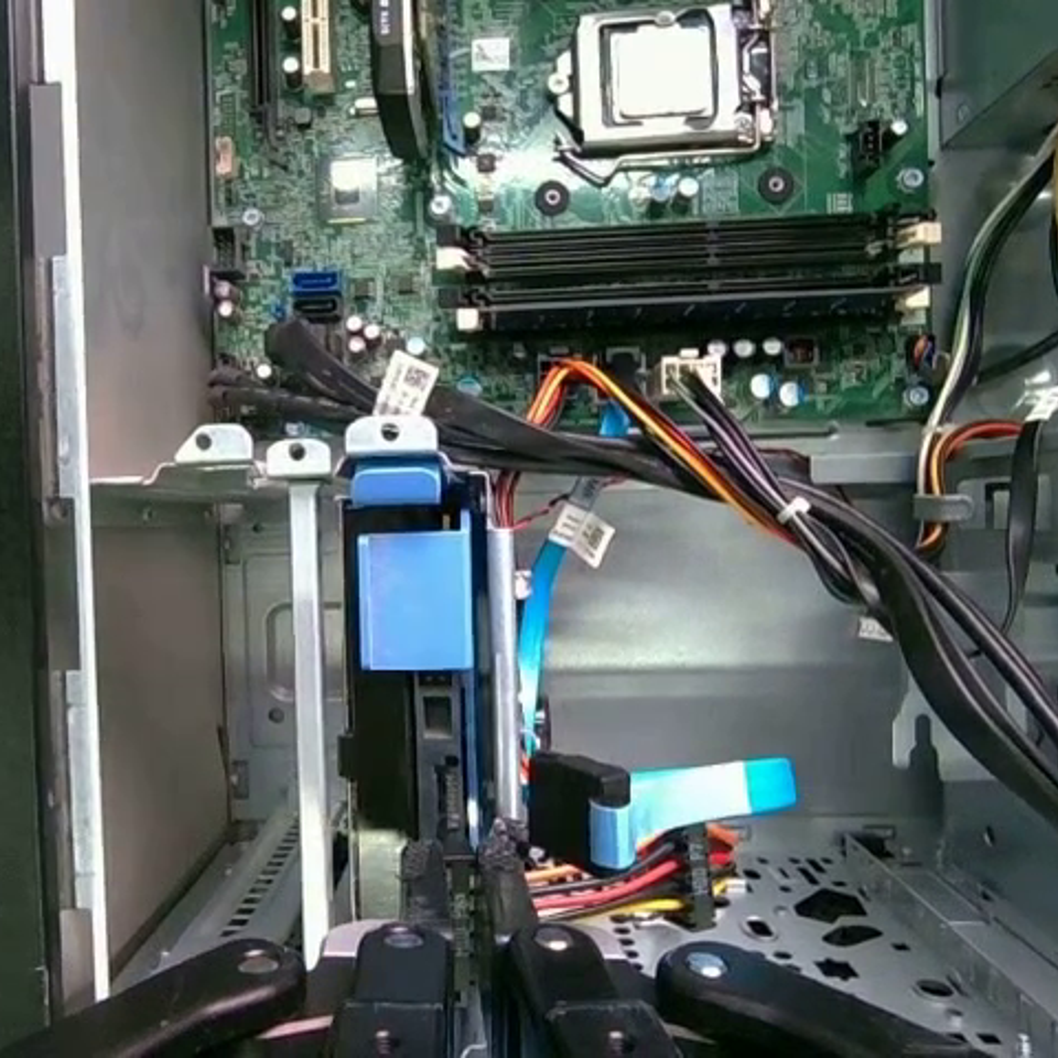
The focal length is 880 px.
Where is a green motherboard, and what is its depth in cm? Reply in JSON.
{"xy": [311, 188], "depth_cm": 30.6}
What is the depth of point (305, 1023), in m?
0.101
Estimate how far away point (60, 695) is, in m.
0.160
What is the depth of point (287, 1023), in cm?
10.1
